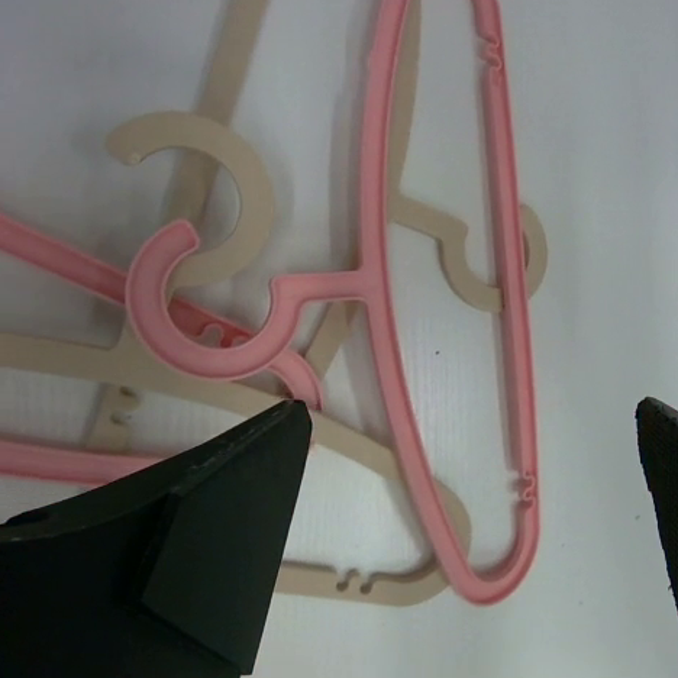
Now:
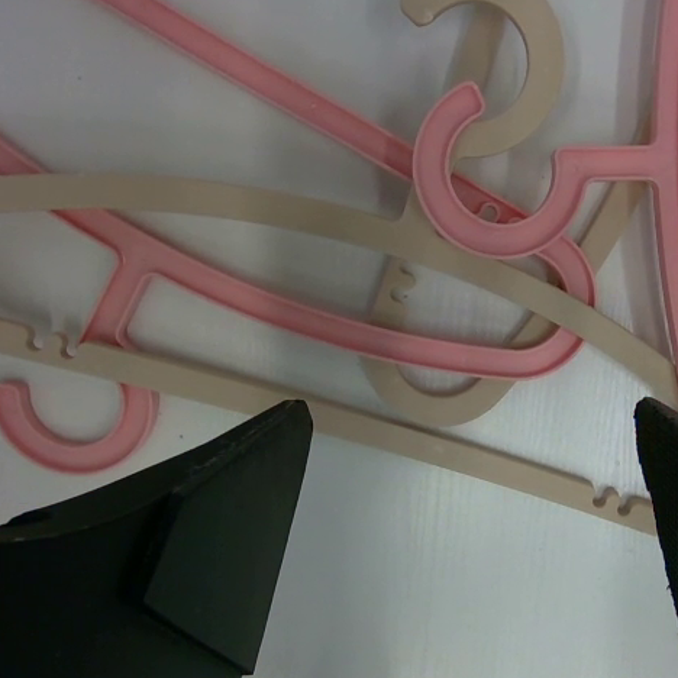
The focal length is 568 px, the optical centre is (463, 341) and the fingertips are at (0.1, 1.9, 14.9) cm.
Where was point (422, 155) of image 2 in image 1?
[135, 289]
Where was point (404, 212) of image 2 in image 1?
[121, 339]
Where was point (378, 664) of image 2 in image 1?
out of view
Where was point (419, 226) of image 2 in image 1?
[137, 354]
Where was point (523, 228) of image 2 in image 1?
[246, 349]
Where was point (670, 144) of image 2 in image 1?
[375, 267]
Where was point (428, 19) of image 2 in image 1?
[135, 160]
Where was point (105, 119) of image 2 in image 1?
out of view
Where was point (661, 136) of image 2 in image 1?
[367, 262]
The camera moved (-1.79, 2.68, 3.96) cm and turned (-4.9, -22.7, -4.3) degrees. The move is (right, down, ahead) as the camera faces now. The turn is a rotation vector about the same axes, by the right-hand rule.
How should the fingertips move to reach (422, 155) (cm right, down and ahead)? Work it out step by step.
Match in image 1: (135, 289)
Lens distortion: small
Without the rotation = (135, 289) rotated by (4.9, 22.7, 4.3) degrees = (394, 235)
Shift in y = 235 - 155 = 80 px
Pixels from centre = 235 - 341 = -106 px
Depth = (focal length · move down - pixels from centre · move ahead) / shift = (568 · 2.68 - (-106) · 3.96) / 80 = (1522.24 - (-419.76)) / 80 = 1942 / 80 = 24.3 cm
Right of the camera = (x - centre x) · depth / focal length = (422 - 463) · 24.3 / 568 = -1.8 cm
Down from the camera = (y - centre y) · depth / focal length = (155 - 341) · 24.3 / 568 = -8.0 cm
Offset = (right, down, depth) - fingertips = (-1.8, -8.0, 24.3) - (0.1, 1.9, 14.9) = (-1.9, -9.9, 9.4) cm
Between the fingers? no
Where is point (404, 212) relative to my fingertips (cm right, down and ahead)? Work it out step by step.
Match in image 1: (121, 339)
Lens distortion: small
Without the rotation = (121, 339) rotated by (4.9, 22.7, 4.3) degrees = (381, 279)
Shift in y = 279 - 212 = 67 px
Pixels from centre = 279 - 341 = -62 px
Depth = (focal length · move down - pixels from centre · move ahead) / shift = (568 · 2.68 - (-62) · 3.96) / 67 = (1522.24 - (-245.52)) / 67 = 1767.76 / 67 = 26.4 cm
Right of the camera = (x - centre x) · depth / focal length = (404 - 463) · 26.4 / 568 = -2.7 cm
Down from the camera = (y - centre y) · depth / focal length = (212 - 341) · 26.4 / 568 = -6.0 cm
Offset = (right, down, depth) - fingertips = (-2.7, -6.0, 26.4) - (0.1, 1.9, 14.9) = (-2.8, -7.9, 11.5) cm
Between the fingers? no
